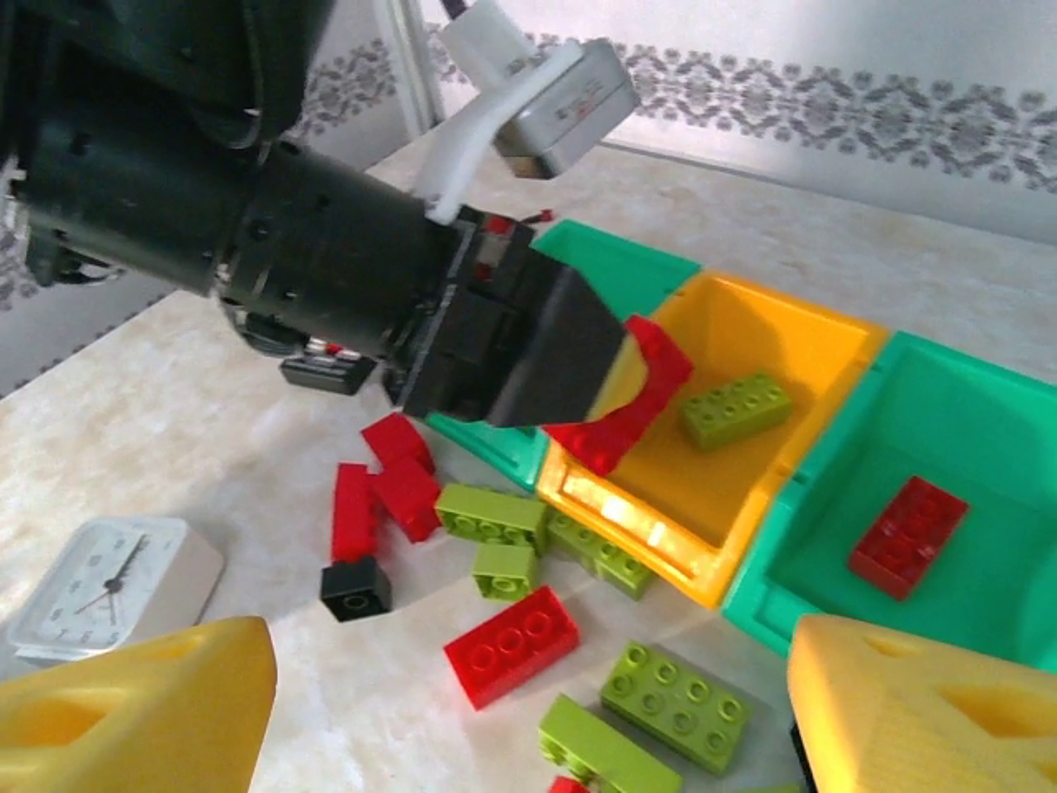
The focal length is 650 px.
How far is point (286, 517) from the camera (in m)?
0.435
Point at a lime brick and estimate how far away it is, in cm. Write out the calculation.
Position in the image: (681, 706)
Edges: (658, 737), (697, 674)
Size in pixels = sqrt((697 - 658)**2 + (737 - 674)**2) = 74 px
Actual size ~ 3.4 cm
Depth = focal length * actual size / size in pixels = 650 * 3.4 / 74 = 29.9 cm
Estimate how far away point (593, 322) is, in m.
0.218
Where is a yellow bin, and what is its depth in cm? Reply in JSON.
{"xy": [684, 508], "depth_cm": 39.0}
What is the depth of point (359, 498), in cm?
40.0
